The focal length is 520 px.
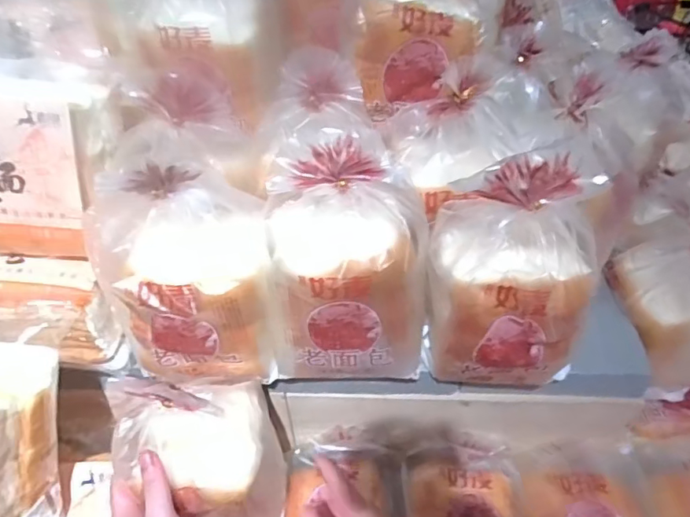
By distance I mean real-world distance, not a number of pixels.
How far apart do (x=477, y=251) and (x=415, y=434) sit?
11.81 inches

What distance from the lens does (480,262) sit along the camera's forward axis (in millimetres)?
425

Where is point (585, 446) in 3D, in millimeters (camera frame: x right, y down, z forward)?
(293, 230, 627)

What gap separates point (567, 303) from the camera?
0.430 metres

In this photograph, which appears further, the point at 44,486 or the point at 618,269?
the point at 618,269

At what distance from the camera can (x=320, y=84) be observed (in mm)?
511

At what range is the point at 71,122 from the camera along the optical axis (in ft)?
1.531

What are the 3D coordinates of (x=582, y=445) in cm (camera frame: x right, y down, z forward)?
(29.1, 22.9, 63.0)

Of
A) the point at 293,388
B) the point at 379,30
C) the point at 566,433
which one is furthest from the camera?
the point at 566,433

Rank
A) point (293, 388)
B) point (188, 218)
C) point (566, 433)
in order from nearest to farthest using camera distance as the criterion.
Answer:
point (188, 218), point (293, 388), point (566, 433)

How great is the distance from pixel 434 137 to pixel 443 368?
0.230 metres

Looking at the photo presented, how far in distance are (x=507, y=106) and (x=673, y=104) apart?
0.619 feet

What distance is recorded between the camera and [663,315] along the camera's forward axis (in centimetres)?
57.4

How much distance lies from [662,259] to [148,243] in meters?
0.542

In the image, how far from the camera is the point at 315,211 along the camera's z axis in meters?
0.436

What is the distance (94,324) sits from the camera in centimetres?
52.2

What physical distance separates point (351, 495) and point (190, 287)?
231 mm

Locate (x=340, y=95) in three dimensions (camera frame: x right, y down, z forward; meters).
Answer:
(-0.005, -0.161, 0.507)

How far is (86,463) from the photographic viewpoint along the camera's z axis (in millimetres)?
548

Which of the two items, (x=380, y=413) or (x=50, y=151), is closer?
(x=50, y=151)

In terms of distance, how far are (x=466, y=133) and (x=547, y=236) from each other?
142 mm

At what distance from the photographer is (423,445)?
62.4cm

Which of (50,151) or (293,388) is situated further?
(293,388)
